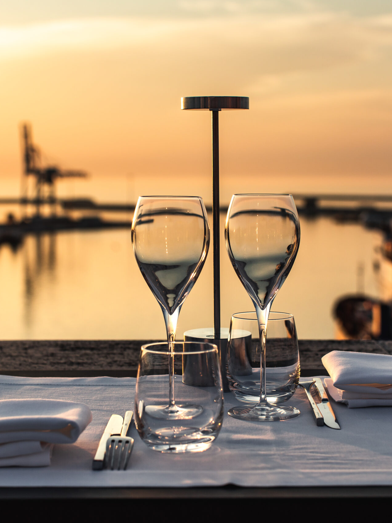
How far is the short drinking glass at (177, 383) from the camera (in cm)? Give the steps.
Opposite edges: (180, 341), (179, 452)
Real span parallel to the image plane: about 11.8 cm
Apparent span = sqrt((180 - 179)^2 + (452 - 341)^2) = 111 px
Focal length: about 640 px
Depth = focal length * real span / apparent span = 640 * 11.8 / 111 = 68.0 cm
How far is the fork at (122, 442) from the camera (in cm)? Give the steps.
Opposite edges: (128, 410), (117, 470)
Real span parallel to the image plane: about 6.5 cm
Apparent span = sqrt((128 - 117)^2 + (470 - 410)^2) = 61 px
Depth = focal length * real span / apparent span = 640 * 6.5 / 61 = 68.2 cm
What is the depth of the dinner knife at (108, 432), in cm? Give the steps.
Opposite edges: (119, 415), (95, 470)
Real span parallel to the image plane: about 7.0 cm
Apparent span = sqrt((119 - 95)^2 + (470 - 415)^2) = 60 px
Depth = focal length * real span / apparent span = 640 * 7.0 / 60 = 74.7 cm
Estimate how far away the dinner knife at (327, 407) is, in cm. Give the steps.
Opposite edges: (314, 378), (333, 428)
Real span parallel to the image plane: about 7.1 cm
Apparent span = sqrt((333 - 314)^2 + (428 - 378)^2) = 53 px
Depth = focal length * real span / apparent span = 640 * 7.1 / 53 = 85.7 cm
